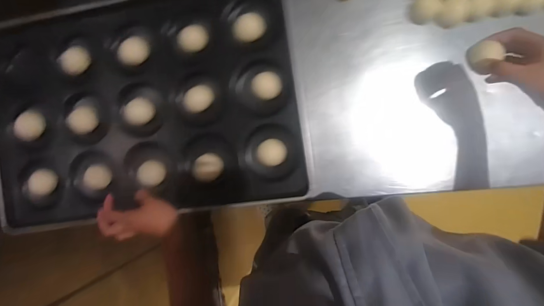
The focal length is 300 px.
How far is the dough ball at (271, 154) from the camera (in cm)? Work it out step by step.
Opposite edges: (256, 152), (287, 152)
True span ≈ 5.4 cm
Span in pixels = 287 − 256 = 31 px
Distance from the camera = focal length × true span ÷ span in pixels = 300 × 5.4 ÷ 31 = 52.3 cm
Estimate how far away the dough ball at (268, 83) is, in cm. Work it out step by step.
Opposite edges: (250, 85), (282, 85)
True span ≈ 5.4 cm
Span in pixels = 282 − 250 = 32 px
Distance from the camera = focal length × true span ÷ span in pixels = 300 × 5.4 ÷ 32 = 50.6 cm
